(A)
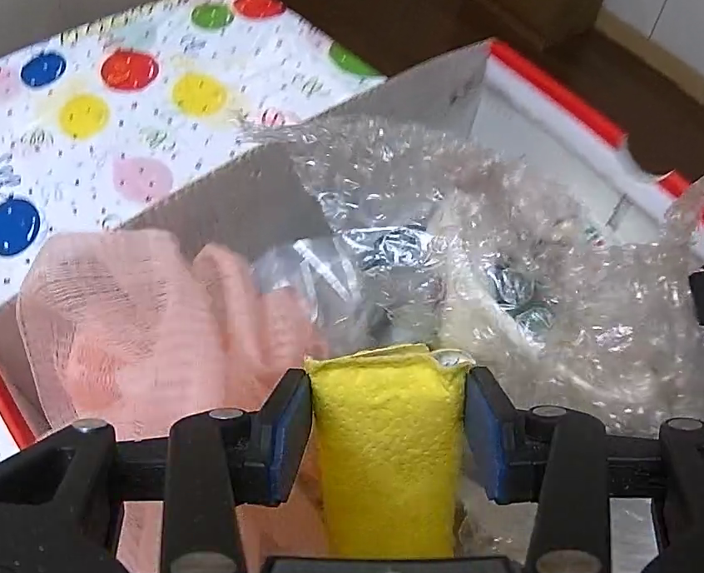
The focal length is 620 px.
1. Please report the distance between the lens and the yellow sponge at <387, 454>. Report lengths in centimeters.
14.4cm
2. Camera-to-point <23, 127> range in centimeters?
38.5cm
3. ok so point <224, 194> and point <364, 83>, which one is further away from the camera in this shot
Point <364, 83>
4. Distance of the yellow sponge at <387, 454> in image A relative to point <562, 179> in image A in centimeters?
21.1cm
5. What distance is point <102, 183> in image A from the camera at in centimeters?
36.3cm
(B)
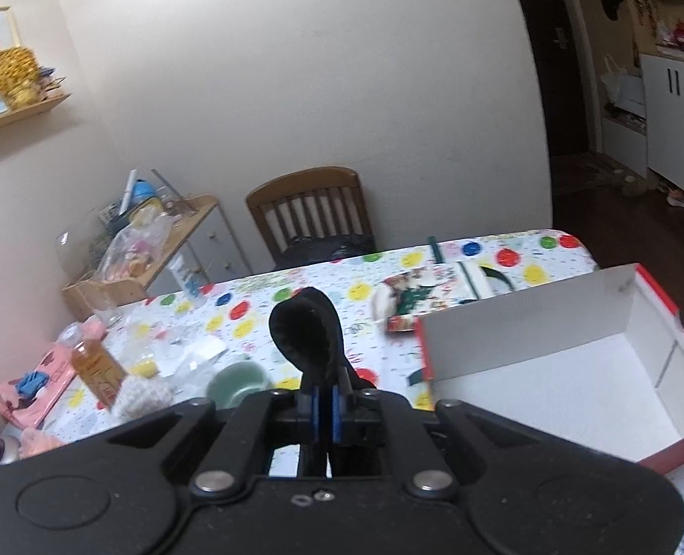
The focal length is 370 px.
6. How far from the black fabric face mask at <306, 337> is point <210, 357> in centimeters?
52.3cm
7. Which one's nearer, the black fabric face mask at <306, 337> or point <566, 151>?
The black fabric face mask at <306, 337>
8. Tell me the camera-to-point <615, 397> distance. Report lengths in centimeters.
31.5cm
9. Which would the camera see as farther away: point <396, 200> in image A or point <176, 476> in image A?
Point <396, 200> in image A
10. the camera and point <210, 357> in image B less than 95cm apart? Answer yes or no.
Yes
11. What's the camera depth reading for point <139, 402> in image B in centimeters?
22.2cm
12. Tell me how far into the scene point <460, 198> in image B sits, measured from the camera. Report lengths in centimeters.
132.0cm
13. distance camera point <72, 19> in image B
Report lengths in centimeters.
93.2cm
